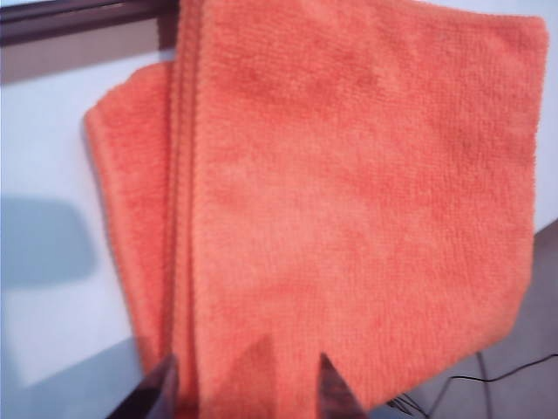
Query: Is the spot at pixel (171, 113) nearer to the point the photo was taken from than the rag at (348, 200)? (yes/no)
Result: Yes
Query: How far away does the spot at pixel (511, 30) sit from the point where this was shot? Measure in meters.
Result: 0.168 m
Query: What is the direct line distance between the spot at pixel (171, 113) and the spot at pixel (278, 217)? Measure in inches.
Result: 1.9 in
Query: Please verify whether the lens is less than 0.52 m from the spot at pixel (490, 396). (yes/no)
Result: No
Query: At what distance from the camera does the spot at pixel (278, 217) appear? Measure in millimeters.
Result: 134 mm
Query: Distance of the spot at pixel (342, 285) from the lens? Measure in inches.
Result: 5.5 in
